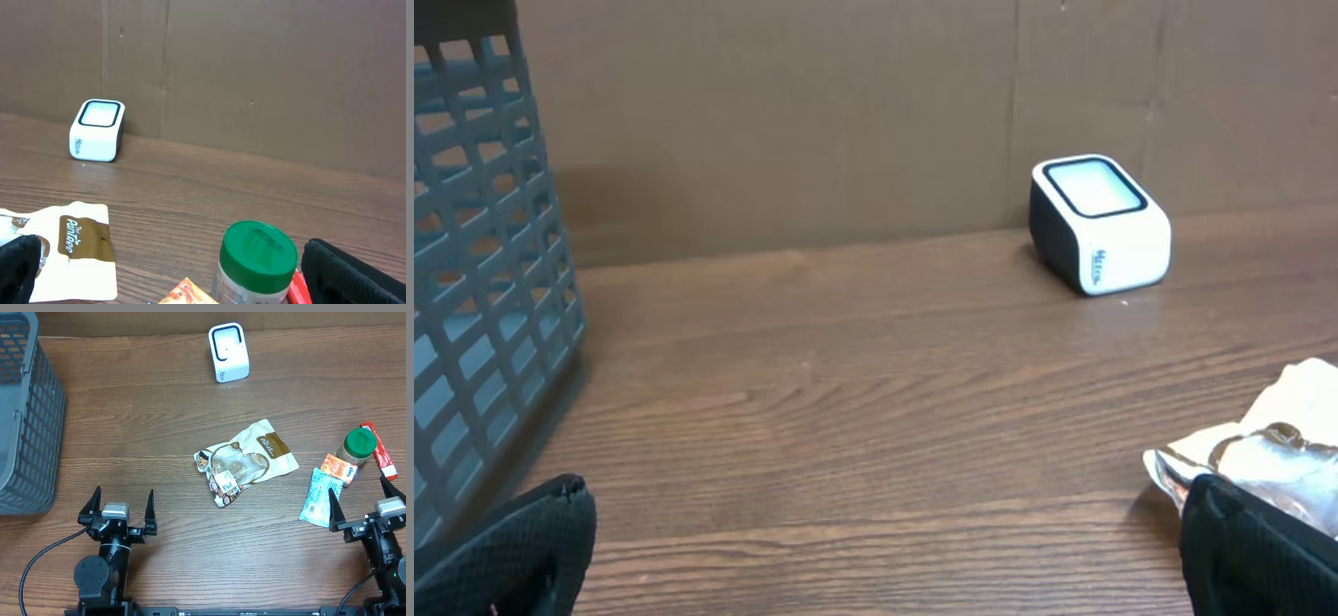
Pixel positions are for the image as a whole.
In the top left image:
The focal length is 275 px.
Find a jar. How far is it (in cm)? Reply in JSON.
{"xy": [258, 257], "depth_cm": 23.6}
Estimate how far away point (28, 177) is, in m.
0.461
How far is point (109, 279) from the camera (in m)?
0.292
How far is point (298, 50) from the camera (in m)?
0.511
